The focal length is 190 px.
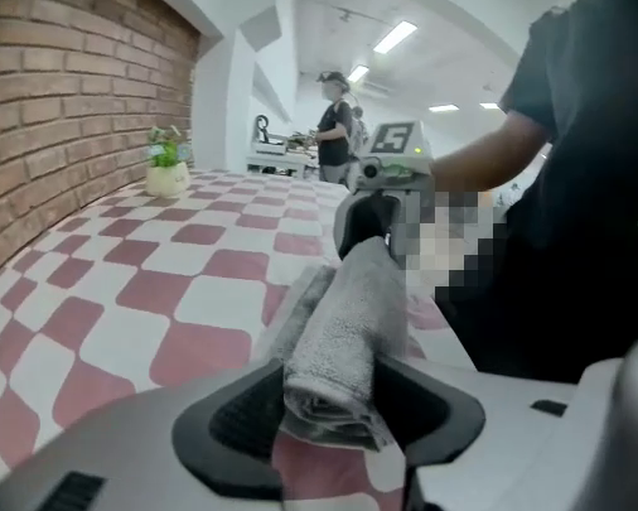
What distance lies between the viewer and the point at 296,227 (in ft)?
1.24

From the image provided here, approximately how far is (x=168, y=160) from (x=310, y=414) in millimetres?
574

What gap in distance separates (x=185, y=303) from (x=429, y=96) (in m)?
5.80

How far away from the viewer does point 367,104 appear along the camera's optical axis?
3988 mm

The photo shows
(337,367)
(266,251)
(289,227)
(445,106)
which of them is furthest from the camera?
(445,106)

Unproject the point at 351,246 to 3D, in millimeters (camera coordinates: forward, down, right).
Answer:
(222, -10, 38)

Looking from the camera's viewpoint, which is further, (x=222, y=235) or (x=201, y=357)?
(x=222, y=235)

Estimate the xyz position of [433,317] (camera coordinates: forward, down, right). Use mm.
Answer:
(224, 83, 153)

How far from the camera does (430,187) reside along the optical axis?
20.1 cm

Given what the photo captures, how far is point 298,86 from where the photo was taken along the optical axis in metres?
3.97

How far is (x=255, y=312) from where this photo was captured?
19.1 cm

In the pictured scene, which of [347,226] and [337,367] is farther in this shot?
[347,226]

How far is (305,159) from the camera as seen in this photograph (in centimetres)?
161.6

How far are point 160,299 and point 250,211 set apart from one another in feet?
0.91

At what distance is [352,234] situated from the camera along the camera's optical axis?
0.23m

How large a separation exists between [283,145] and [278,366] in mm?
1841

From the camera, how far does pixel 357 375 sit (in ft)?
0.28

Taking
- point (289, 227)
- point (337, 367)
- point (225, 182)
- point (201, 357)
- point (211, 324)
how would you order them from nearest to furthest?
point (337, 367) < point (201, 357) < point (211, 324) < point (289, 227) < point (225, 182)

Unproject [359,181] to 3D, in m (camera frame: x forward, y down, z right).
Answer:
(0.247, -0.102, 0.055)

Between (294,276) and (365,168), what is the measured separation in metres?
0.17

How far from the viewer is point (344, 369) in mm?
88

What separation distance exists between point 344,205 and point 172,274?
0.799 ft
